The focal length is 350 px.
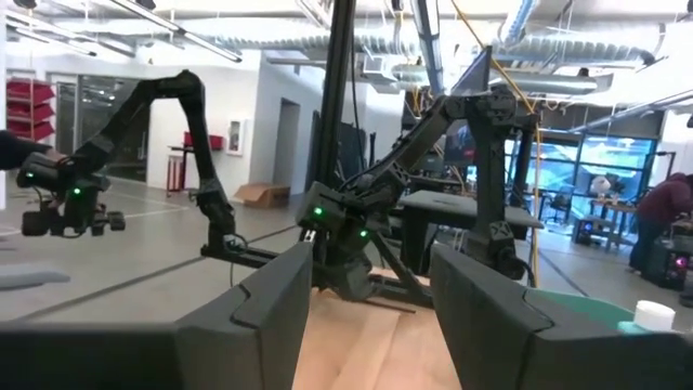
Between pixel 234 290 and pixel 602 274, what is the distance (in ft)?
16.76

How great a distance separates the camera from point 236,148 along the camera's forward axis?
559.1 centimetres

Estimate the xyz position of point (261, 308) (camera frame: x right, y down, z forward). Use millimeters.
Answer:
(-15, 20, 64)

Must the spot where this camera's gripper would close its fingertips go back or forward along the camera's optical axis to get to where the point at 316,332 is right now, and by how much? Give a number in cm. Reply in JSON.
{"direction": "forward", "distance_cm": 42.8}

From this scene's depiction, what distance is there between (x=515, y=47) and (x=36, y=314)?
4.79 metres

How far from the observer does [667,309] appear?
1.119 ft

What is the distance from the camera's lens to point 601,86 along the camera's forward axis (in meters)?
4.59

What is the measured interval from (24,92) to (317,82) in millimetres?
4381

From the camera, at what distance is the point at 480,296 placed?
0.241 ft

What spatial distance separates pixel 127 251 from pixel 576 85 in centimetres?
568.7

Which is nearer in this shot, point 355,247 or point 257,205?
point 355,247

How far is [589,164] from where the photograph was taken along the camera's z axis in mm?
5029

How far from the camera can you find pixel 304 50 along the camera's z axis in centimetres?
483.2

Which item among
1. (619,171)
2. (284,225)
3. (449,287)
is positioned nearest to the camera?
(449,287)

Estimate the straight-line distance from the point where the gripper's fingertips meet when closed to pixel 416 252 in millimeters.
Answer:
1116

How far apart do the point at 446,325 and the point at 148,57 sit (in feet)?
21.68

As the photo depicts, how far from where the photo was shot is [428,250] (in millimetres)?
1231

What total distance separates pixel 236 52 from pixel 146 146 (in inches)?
85.36

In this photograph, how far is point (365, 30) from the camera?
403.3 cm

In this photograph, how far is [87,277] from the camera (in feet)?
8.15

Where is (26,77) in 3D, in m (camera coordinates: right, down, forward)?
(-4.734, -1.790, 5.206)

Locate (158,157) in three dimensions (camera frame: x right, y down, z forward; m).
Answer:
(-3.027, -0.648, 5.730)

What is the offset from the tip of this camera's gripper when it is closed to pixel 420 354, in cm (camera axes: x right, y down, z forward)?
(10.3, 21.2, 40.1)

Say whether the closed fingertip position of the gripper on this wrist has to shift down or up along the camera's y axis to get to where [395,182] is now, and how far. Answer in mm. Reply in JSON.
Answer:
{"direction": "up", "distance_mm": 41}

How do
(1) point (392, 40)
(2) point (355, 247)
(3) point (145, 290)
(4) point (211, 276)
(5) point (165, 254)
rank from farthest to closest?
(1) point (392, 40) → (5) point (165, 254) → (4) point (211, 276) → (3) point (145, 290) → (2) point (355, 247)

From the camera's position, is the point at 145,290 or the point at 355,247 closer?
the point at 355,247

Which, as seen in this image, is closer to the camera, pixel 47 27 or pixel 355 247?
pixel 355 247
